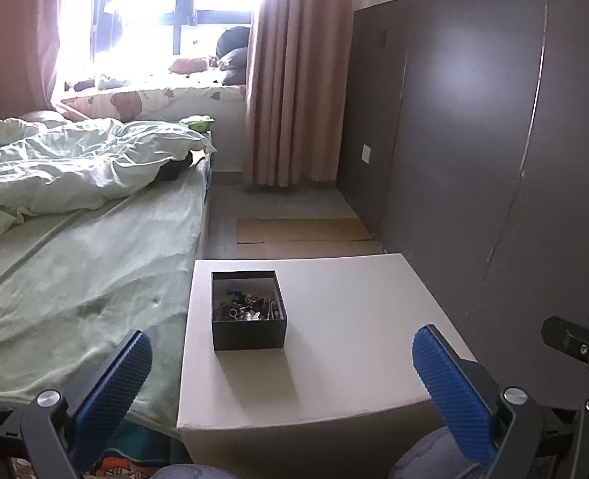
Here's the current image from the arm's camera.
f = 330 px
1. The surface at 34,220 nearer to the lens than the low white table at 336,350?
no
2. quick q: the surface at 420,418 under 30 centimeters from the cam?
no
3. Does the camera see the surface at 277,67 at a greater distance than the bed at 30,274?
yes
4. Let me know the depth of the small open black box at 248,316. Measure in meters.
approx. 0.463 meters
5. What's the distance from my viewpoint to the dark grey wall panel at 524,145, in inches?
approx. 26.4 inches
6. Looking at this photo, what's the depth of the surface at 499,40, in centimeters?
approx. 66.9 centimeters
